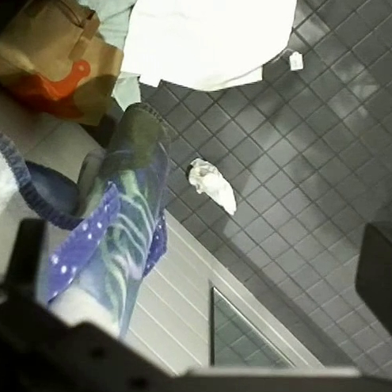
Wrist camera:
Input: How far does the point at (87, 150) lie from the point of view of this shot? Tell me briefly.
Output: The camera is separated from the point at (87, 150) by 124.9 centimeters.
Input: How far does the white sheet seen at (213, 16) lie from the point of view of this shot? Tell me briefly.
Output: The camera is separated from the white sheet seen at (213, 16) by 117.4 centimeters.
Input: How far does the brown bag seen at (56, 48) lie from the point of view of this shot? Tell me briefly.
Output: The camera is separated from the brown bag seen at (56, 48) by 97.3 centimeters.
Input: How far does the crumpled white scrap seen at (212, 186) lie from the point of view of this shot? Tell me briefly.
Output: The camera is separated from the crumpled white scrap seen at (212, 186) by 133.1 centimeters.
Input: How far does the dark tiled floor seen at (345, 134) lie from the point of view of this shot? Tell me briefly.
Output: The camera is separated from the dark tiled floor seen at (345, 134) by 130.5 centimeters.
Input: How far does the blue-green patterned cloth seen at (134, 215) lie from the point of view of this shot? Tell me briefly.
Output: The camera is separated from the blue-green patterned cloth seen at (134, 215) by 56.9 centimeters.
